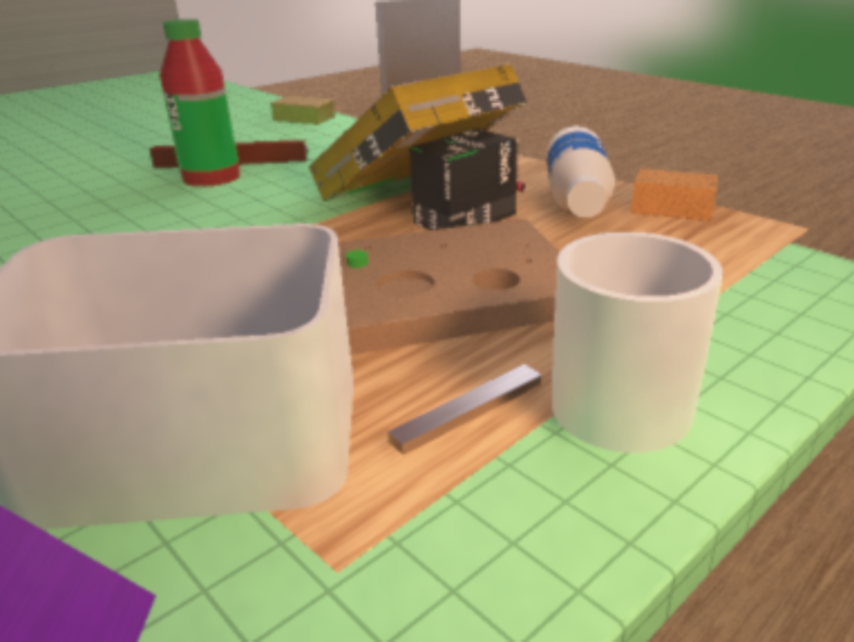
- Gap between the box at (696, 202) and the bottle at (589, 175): 1.6 centimeters
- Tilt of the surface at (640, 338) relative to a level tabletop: 90 deg
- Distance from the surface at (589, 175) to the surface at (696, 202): 9.4 centimeters
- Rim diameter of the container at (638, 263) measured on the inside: 6.5 centimeters
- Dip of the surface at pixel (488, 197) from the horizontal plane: 90 deg
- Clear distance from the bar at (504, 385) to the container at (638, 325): 0.9 centimeters
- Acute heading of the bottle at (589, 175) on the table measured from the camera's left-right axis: 84 deg
